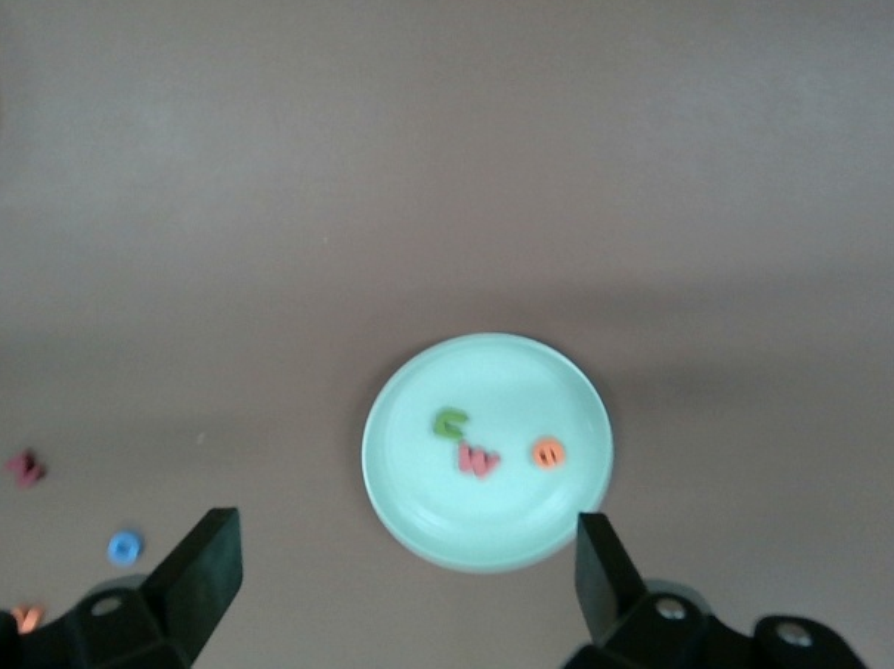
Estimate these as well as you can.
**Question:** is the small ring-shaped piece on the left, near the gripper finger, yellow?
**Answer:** No, that ring-shaped piece is blue.

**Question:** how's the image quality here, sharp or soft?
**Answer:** It's a bit soft and grainy, with dim, muted lighting, but the main objects are still easy to make out.

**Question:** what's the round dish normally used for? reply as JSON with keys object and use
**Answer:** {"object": "plate", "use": "serving or holding food"}

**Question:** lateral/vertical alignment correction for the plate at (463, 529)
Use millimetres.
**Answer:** 24 millimetres to the right, 155 millimetres down

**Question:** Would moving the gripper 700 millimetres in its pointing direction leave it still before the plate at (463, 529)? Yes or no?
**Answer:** no

